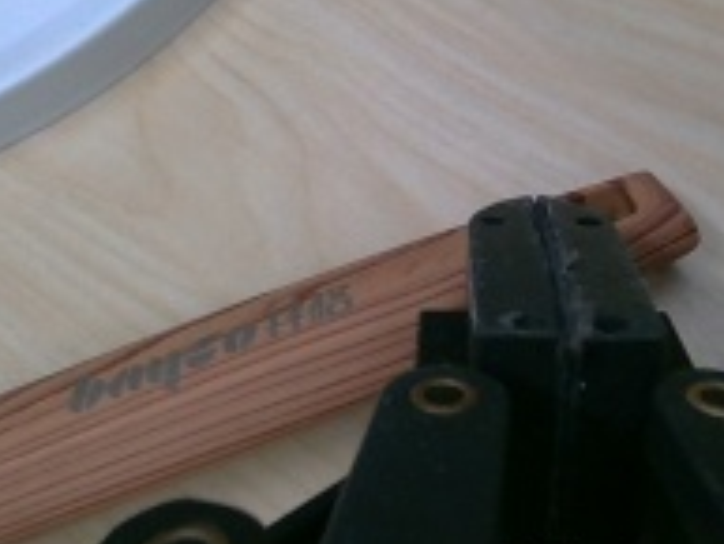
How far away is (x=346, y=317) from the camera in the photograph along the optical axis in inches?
3.72

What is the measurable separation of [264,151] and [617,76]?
0.063 meters

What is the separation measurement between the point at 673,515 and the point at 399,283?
39 mm

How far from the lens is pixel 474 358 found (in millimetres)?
75

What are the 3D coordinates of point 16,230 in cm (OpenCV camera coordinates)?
(-6.1, -0.8, 15.2)

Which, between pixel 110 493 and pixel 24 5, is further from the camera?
pixel 24 5

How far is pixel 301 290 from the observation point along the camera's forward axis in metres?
0.099

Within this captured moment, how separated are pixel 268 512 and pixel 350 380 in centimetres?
1.9

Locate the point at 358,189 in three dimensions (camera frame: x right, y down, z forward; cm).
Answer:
(0.0, -1.4, 13.9)

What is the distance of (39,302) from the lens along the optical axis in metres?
0.146

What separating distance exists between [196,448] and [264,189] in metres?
0.058

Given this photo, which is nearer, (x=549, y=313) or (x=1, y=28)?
(x=549, y=313)

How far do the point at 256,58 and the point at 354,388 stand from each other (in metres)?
0.081

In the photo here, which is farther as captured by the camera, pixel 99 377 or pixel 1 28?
pixel 1 28

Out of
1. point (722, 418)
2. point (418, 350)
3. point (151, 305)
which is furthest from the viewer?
point (151, 305)

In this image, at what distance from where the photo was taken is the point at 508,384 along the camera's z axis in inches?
2.92

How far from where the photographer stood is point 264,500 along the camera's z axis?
101 mm

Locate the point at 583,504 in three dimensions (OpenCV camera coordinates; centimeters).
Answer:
(2.1, 2.1, 7.5)

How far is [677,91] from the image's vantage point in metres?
0.131

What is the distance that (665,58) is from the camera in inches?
5.27

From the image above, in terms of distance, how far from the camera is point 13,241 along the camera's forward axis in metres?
0.152

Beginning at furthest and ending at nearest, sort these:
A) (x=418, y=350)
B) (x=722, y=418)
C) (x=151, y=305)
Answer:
(x=151, y=305), (x=418, y=350), (x=722, y=418)

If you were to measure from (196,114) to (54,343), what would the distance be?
0.046 metres
